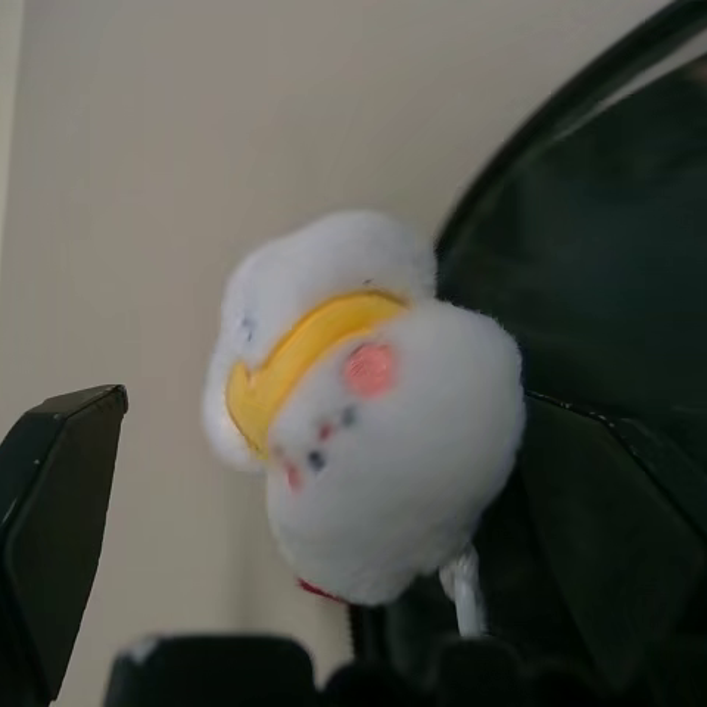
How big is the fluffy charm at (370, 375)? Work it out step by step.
Actual span ≈ 6.6 cm
Edges: (328, 595), (400, 223)
Apparent span = √((400 − 328)² + (595 − 223)²) = 379 px
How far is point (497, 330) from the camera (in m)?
0.093
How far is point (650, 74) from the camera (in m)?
0.100
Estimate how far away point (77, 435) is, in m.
0.080
